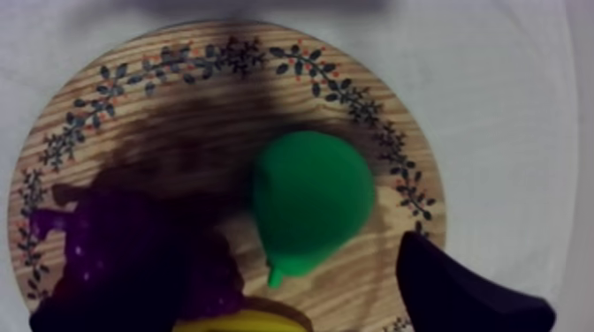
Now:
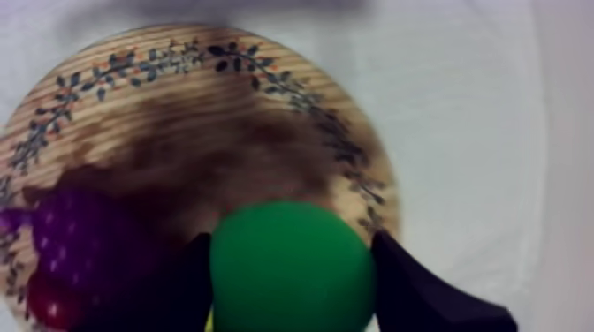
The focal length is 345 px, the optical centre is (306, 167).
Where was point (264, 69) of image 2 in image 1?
[326, 75]
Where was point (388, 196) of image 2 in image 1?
[436, 212]
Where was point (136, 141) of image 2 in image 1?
[184, 142]
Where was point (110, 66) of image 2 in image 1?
[161, 60]
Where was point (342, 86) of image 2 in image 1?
[399, 98]
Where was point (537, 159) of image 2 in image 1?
[570, 179]
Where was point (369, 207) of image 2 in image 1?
[418, 222]
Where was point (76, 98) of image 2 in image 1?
[121, 91]
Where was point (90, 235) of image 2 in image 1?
[133, 241]
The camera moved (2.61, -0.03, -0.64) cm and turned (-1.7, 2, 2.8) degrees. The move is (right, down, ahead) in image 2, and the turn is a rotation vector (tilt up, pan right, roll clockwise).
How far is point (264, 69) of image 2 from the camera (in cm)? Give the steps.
Same point in image 1: (326, 75)
Lens distortion: small
With the camera's turn undone = (326, 75) rotated by (1.7, -2, -2.8) degrees = (309, 63)
Shift in x = 309 - 264 = 45 px
Pixels from centre = 309 - 306 = 3 px
Depth = (focal length * move right - pixels from centre * move ahead) / shift = (345 * 2.61 - 3 * (-0.64)) / 45 = (900.45 - (-1.92)) / 45 = 902.37 / 45 = 20.1 cm
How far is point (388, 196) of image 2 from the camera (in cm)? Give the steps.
Same point in image 1: (436, 212)
Lens distortion: too large to triangulate
Estimated depth ≈ 23.6 cm
